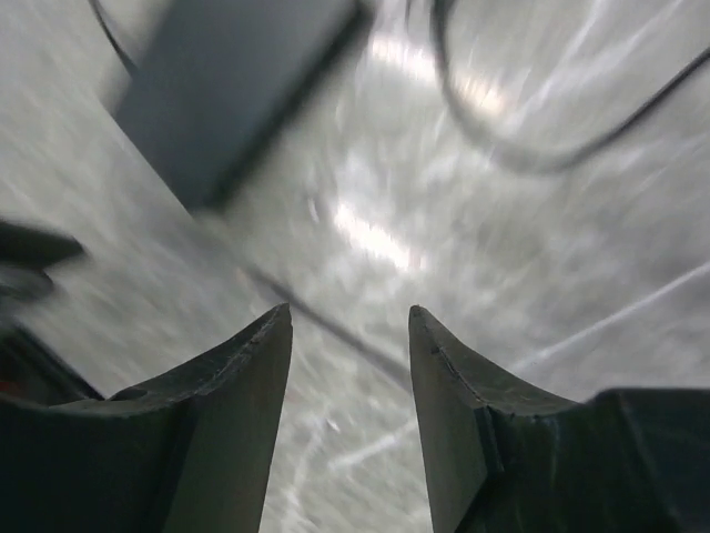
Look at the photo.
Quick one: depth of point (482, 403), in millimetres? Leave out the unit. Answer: 70
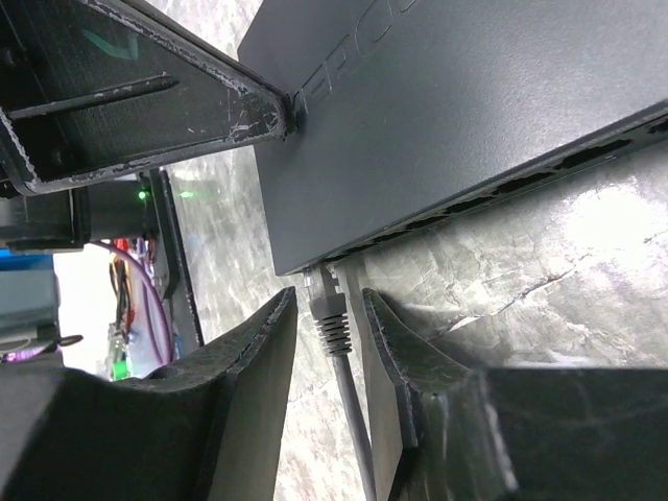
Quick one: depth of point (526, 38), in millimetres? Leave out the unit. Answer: 69
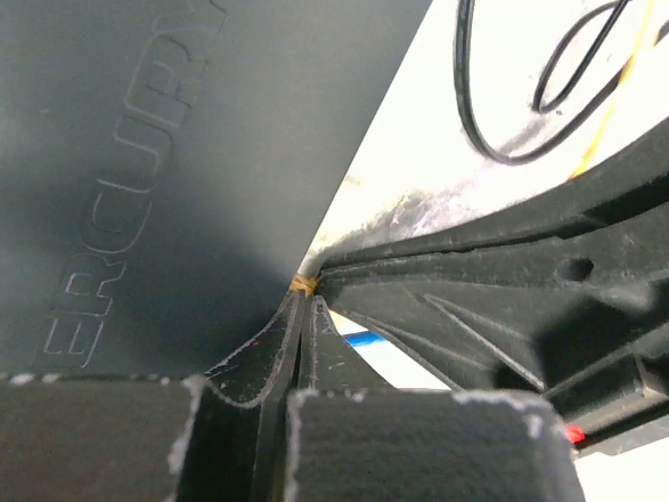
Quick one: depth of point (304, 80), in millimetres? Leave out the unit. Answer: 96
